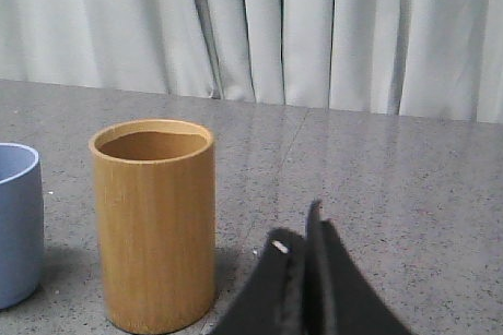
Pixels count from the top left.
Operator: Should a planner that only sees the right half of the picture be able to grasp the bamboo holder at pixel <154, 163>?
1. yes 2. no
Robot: 2
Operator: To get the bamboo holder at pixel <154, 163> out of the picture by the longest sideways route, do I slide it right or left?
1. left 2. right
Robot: 2
